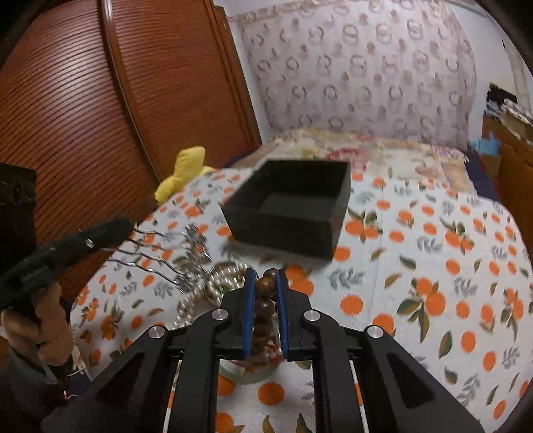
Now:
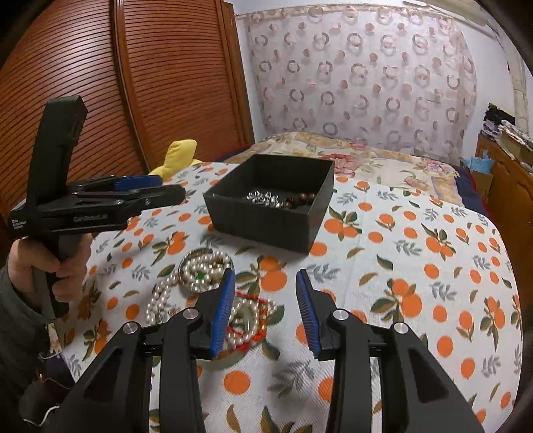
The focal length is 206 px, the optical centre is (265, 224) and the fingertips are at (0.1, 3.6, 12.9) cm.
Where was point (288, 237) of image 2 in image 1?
[310, 243]
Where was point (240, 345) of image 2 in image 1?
[273, 358]
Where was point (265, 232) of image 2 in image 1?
[287, 241]
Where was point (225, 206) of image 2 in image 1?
[244, 215]
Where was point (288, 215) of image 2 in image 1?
[309, 221]
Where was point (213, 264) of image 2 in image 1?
[238, 277]
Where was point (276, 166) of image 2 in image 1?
[291, 172]
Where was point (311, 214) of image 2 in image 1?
[333, 219]
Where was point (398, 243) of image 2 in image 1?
[419, 241]
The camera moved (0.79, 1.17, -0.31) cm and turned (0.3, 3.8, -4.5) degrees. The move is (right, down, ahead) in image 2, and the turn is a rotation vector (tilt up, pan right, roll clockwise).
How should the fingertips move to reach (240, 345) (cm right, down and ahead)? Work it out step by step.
Same point in image 1: (273, 358)
Lens distortion: too large to triangulate
Depth ≈ 14.0 cm
Right of the camera ≈ -1.9 cm
Down from the camera ≈ 9.4 cm
From the fingertips = (right, down, depth) - fingertips = (-1.9, 9.4, 14.0) - (0.1, 3.6, 12.9) = (-2.0, 5.8, 1.1) cm
Would closing now pinch that exact spot? no
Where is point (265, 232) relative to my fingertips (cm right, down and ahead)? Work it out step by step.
Same point in image 1: (287, 241)
Lens distortion: small
With the camera's turn undone = (287, 241) rotated by (-0.3, -3.8, 4.5) degrees = (272, 243)
Parallax in y = 243 - 232 = 11 px
Pixels from centre = 243 - 224 = 19 px
Depth = (focal length * move down - pixels from centre * move ahead) / parallax = (206 * 1.17 - 19 * (-0.31)) / 11 = (241.02 - (-5.89)) / 11 = 246.91 / 11 = 22.4 cm
Right of the camera = (x - centre x) * depth / focal length = (265 - 265) * 22.4 / 206 = 0.0 cm
Down from the camera = (y - centre y) * depth / focal length = (232 - 224) * 22.4 / 206 = 0.9 cm
From the fingertips = (right, down, depth) - fingertips = (0.0, 0.9, 22.4) - (0.1, 3.6, 12.9) = (-0.1, -2.7, 9.5) cm
Would closing now pinch that exact spot? no
